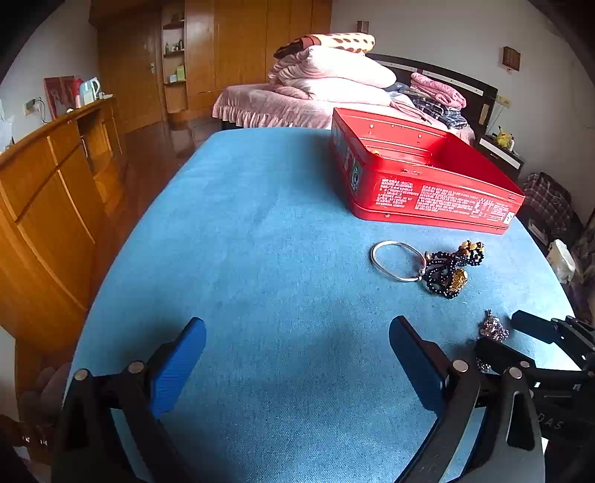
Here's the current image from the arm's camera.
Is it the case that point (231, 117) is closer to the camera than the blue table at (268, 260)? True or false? false
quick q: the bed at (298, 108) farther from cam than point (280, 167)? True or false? true
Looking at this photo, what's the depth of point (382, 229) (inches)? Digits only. 8.2
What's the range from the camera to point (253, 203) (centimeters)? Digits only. 22.7
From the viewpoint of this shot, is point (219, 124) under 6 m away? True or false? true
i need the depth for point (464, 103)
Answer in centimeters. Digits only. 114.6
